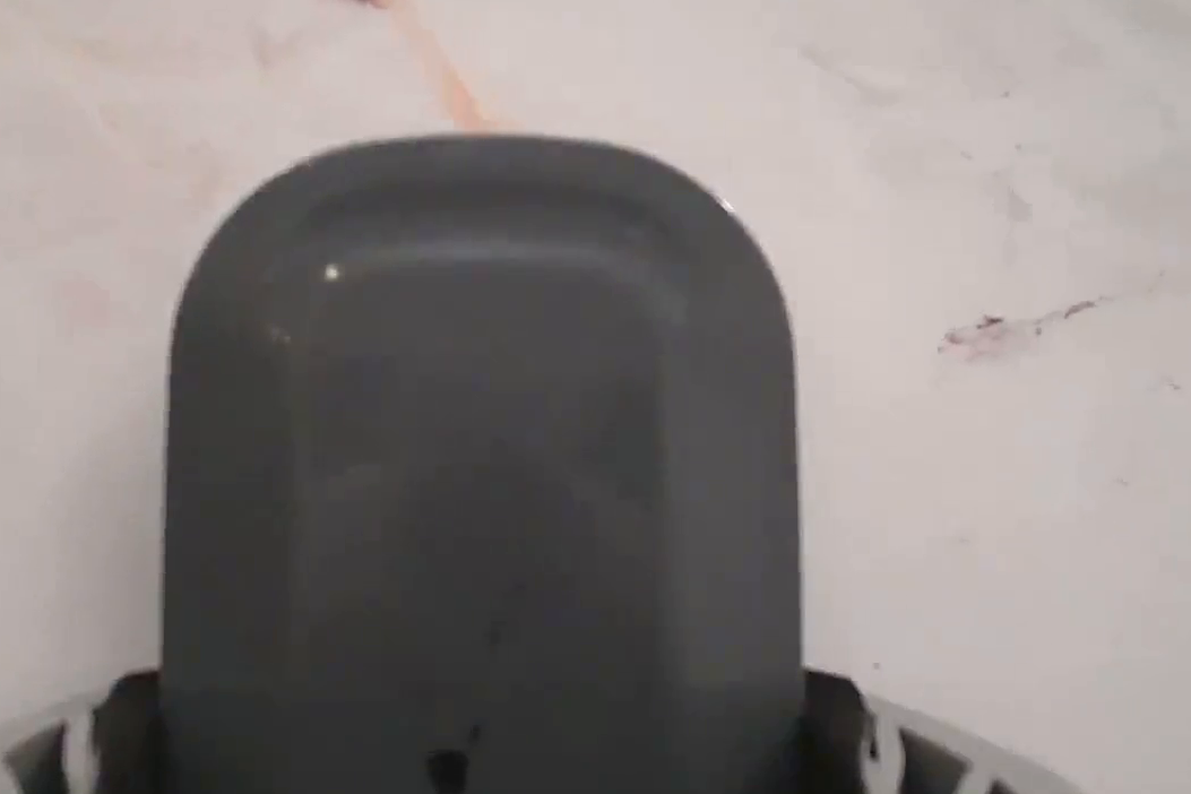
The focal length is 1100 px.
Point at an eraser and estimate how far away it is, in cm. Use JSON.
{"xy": [477, 682], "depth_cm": 9.3}
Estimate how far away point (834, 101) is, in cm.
13.3
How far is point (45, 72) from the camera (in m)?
0.122
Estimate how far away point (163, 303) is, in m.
0.122
